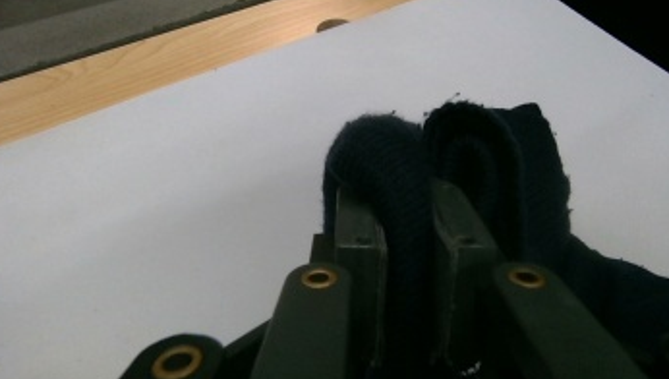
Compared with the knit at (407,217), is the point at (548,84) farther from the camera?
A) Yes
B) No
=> A
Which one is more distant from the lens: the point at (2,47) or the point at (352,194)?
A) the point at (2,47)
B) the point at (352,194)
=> A
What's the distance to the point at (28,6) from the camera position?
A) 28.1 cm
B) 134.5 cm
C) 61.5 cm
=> B
